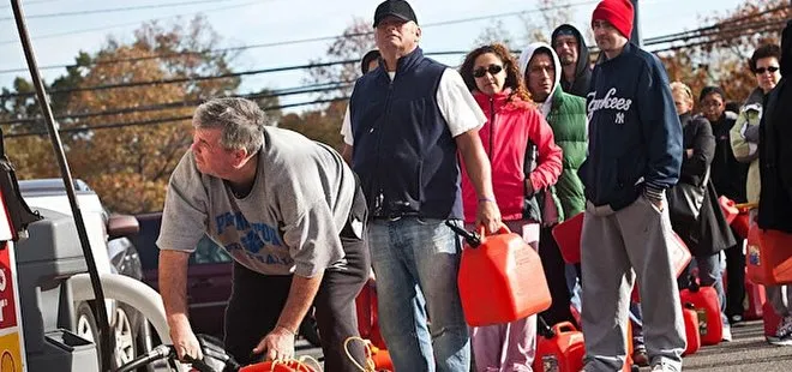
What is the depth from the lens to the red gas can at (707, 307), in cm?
1107.0
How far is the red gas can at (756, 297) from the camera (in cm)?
1395.3
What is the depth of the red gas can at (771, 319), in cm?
1107.8
